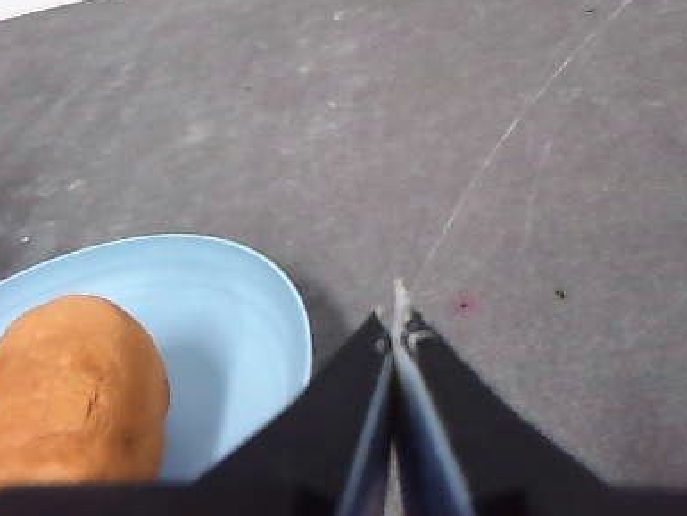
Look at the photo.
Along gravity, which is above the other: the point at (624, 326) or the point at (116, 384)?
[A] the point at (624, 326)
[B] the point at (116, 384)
[B]

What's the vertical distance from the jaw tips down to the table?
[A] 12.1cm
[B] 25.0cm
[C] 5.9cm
[A]

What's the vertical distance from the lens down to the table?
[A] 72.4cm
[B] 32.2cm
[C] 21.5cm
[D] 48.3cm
[C]

